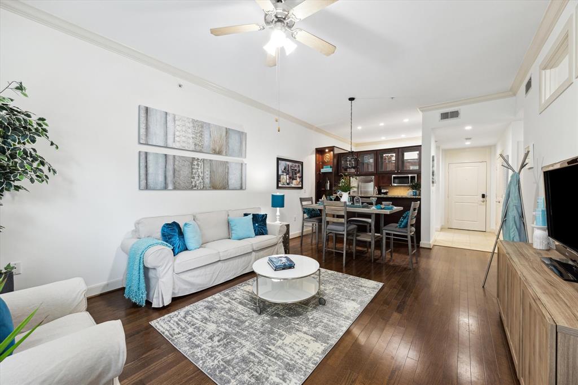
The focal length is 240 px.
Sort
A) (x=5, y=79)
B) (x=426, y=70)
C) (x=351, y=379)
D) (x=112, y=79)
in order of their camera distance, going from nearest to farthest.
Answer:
(x=351, y=379)
(x=5, y=79)
(x=112, y=79)
(x=426, y=70)

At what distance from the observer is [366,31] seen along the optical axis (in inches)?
101

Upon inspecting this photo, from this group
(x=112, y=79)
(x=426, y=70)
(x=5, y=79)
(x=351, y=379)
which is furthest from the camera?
(x=426, y=70)

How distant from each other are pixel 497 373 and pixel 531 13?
318 centimetres

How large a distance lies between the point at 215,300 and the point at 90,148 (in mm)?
2221

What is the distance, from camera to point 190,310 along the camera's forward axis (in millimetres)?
2404

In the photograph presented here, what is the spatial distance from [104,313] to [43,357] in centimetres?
187

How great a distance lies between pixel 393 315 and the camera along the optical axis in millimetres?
2330

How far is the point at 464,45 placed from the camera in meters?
2.79

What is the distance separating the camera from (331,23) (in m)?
2.44

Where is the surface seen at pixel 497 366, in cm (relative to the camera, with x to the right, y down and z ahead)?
(148, 124, 168)

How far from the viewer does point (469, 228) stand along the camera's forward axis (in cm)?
701

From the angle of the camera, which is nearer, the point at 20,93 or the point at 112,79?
the point at 20,93

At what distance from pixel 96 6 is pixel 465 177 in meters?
8.71

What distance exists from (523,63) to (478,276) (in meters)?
2.96

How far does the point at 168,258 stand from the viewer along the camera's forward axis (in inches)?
98.0

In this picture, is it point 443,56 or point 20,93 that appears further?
point 443,56

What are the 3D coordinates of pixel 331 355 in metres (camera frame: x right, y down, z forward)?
(0.32, 1.23, 1.78)

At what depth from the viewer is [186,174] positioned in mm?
3533

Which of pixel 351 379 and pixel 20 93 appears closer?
pixel 351 379

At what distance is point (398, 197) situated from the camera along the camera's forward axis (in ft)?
17.7

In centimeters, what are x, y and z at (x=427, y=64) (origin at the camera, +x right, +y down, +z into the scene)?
(189, -175, 322)

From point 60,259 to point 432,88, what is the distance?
5626 millimetres
